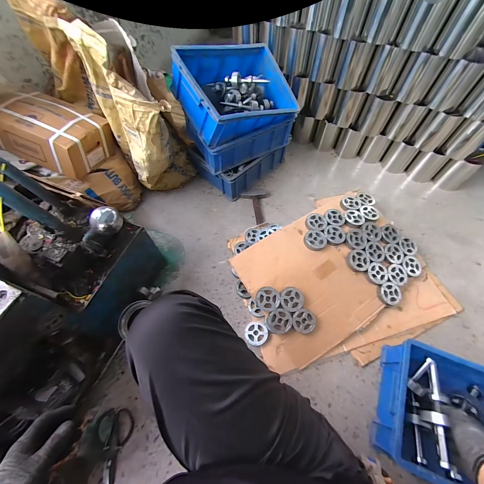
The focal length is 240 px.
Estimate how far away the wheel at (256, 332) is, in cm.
80.6
